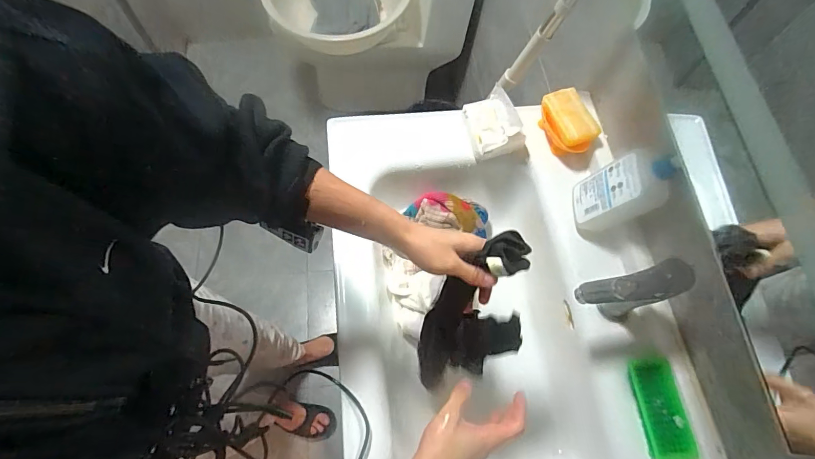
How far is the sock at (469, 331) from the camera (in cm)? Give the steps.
Edges: (517, 231), (426, 388)
Physical span ≈ 23.3 cm
Span in pixels = √((517 - 426)² + (388 - 231)²) = 181 px
Focal length ≈ 400 px
Distance from the camera = focal length × physical span / span in pixels = 400 × 23.3 / 181 = 51.5 cm
